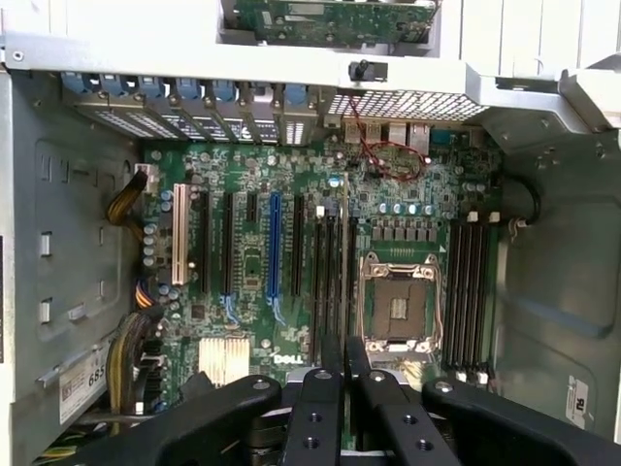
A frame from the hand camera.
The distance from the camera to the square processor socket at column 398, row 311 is 35.5 cm.
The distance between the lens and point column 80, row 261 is 25.3 cm.
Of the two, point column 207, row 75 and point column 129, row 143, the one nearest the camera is point column 207, row 75.
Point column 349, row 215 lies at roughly 34.0 cm from the camera.
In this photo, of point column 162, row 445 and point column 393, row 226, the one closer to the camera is point column 162, row 445.
